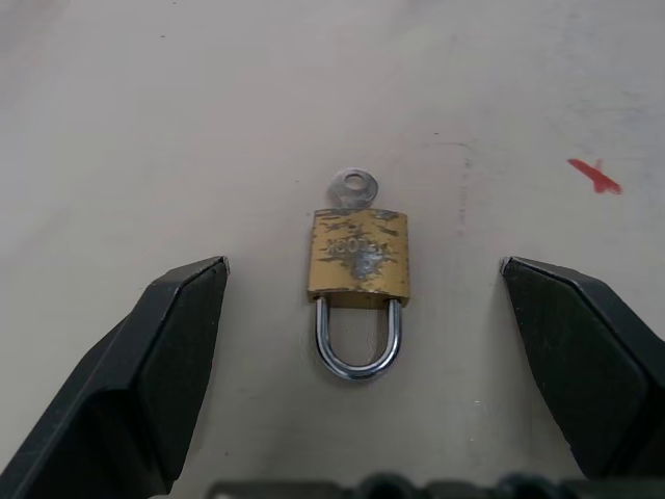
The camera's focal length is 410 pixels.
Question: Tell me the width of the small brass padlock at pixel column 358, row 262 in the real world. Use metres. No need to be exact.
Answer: 0.02 metres

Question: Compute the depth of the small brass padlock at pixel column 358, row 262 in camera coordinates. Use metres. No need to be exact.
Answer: 0.09 metres

